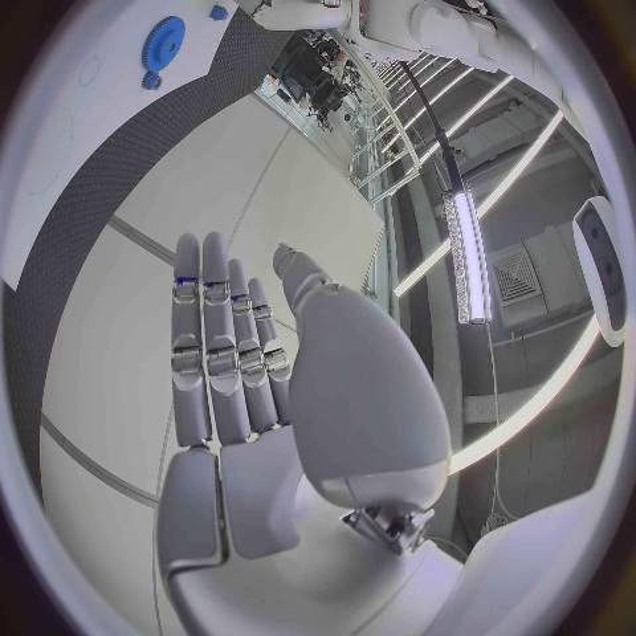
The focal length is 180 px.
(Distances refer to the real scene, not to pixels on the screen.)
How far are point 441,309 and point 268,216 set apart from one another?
2236 millimetres

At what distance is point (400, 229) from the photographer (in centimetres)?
271.2

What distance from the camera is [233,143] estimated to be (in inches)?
33.22

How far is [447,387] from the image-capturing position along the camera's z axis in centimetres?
160.3

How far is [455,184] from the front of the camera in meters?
0.44

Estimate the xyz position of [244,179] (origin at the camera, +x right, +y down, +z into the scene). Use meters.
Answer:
(-0.410, -0.679, 0.930)

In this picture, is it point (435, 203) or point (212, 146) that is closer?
point (212, 146)

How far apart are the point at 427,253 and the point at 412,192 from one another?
1.17 meters

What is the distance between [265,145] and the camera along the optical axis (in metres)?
0.93

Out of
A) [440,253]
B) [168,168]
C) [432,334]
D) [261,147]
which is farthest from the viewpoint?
[432,334]

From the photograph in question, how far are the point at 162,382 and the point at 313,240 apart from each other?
1.20 m

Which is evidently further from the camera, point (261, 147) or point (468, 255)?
point (261, 147)

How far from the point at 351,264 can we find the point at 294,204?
1.880ft

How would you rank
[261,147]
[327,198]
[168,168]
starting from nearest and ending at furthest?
[168,168] → [261,147] → [327,198]

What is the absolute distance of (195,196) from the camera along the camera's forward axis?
2.697ft

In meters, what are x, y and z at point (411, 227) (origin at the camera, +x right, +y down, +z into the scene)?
(1.670, -1.213, 2.578)

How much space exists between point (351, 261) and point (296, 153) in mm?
770

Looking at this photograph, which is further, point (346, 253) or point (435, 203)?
point (435, 203)

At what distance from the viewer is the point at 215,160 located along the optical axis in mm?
823

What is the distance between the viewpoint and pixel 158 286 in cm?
77.6

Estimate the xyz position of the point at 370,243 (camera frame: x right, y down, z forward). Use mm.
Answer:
(499, -506, 1420)

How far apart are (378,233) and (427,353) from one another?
1388 mm

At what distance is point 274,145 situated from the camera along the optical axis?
954mm
